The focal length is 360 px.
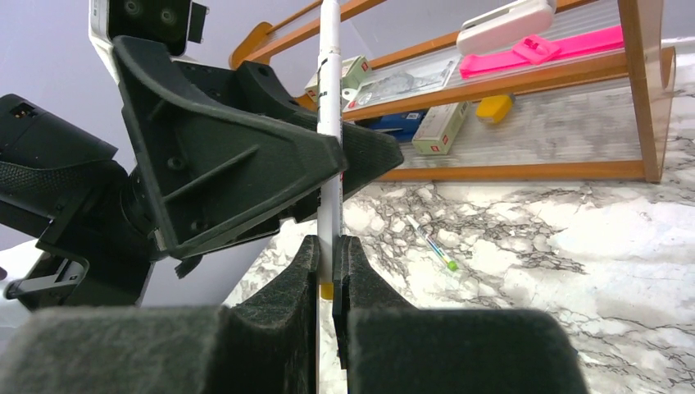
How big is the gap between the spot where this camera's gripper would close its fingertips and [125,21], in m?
0.156

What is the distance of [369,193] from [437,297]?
0.258m

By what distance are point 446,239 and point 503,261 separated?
8.6 centimetres

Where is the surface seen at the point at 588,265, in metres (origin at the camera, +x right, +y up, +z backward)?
(0.243, -0.067, -0.357)

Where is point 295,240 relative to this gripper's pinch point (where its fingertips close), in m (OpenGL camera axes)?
(-0.100, -0.062, -0.545)

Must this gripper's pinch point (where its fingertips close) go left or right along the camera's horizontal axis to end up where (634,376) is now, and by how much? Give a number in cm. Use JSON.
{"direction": "right", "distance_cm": 23.9}

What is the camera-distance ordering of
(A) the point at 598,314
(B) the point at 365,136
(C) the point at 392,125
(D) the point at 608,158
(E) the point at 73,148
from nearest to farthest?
(B) the point at 365,136 < (E) the point at 73,148 < (A) the point at 598,314 < (D) the point at 608,158 < (C) the point at 392,125

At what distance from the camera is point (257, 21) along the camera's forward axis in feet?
2.286

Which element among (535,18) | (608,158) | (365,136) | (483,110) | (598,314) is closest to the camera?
(365,136)

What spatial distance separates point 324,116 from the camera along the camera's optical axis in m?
0.141

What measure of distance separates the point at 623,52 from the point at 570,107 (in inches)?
8.43

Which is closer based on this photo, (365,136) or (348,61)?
(365,136)

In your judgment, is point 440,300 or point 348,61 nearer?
point 440,300

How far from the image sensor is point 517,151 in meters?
0.497

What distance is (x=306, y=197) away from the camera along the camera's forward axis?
0.584 ft

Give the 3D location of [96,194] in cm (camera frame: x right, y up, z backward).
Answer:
(-15.1, 0.3, -21.0)

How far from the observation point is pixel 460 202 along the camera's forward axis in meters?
0.508

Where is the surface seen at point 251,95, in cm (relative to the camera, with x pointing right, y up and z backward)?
(-5.5, 5.8, -19.7)

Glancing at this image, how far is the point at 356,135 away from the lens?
0.157 meters

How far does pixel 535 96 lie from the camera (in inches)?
21.35

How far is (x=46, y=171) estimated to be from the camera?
0.190 meters

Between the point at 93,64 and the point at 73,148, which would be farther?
the point at 93,64

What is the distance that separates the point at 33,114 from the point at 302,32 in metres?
0.297

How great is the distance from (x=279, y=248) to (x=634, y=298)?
559 mm

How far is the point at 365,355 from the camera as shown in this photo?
32 millimetres

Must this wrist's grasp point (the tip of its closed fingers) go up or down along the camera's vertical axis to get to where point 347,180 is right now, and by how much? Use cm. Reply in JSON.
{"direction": "up", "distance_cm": 2.7}

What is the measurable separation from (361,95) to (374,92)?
3.1 cm
